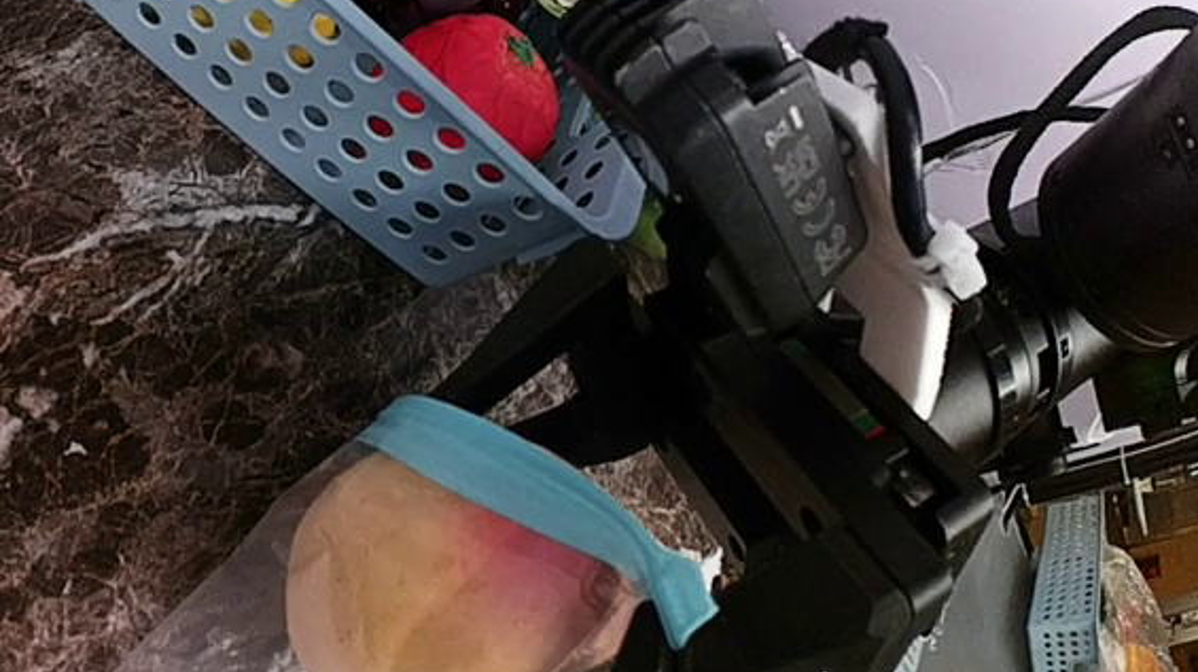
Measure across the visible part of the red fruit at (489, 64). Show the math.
Actual size ≈ 5.0 cm
Opposite edges: (442, 21), (556, 126)
Size in the image = √((556 - 442)² + (126 - 21)²) = 155 px
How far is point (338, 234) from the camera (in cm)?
22.7
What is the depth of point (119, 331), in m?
0.158
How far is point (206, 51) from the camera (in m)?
0.175
